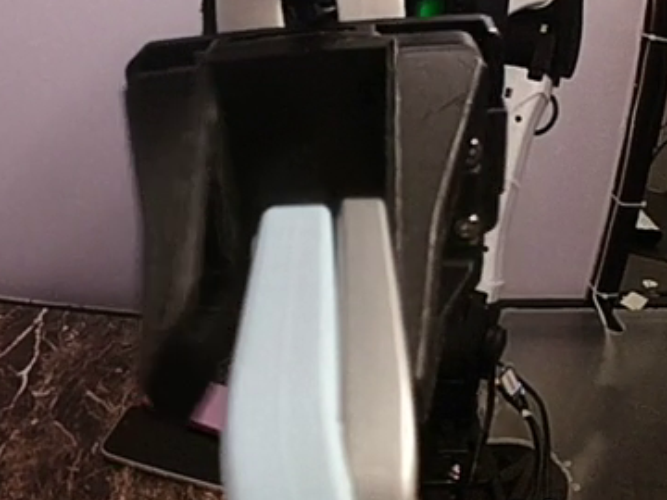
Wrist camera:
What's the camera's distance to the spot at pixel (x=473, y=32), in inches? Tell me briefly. Around 6.1 inches.
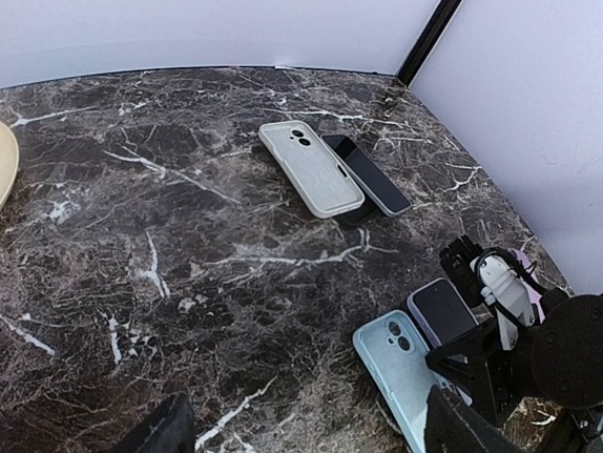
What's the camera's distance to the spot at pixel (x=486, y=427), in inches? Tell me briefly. Around 2.6 inches.
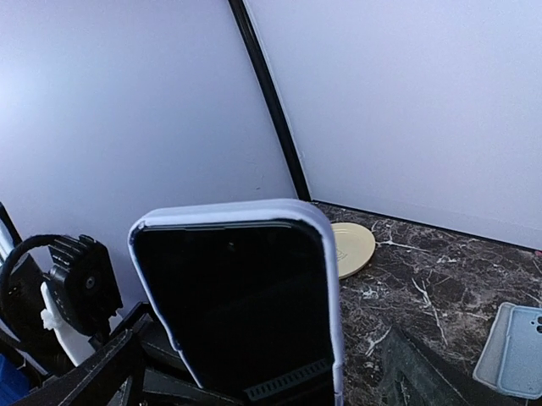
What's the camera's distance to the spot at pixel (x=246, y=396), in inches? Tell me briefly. Around 5.1 inches.
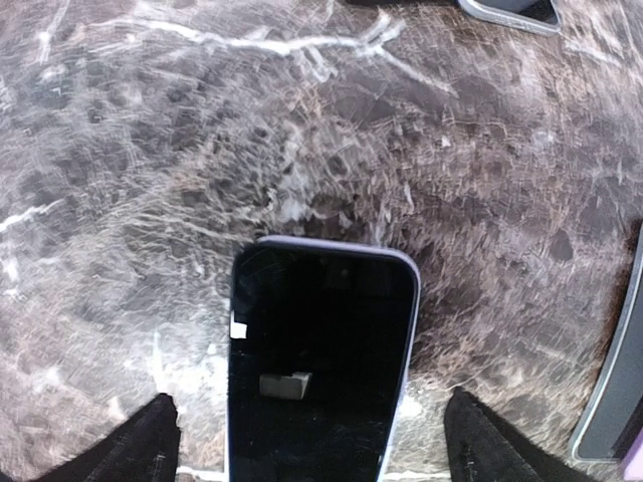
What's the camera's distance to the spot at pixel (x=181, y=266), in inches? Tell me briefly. Around 6.2 inches.
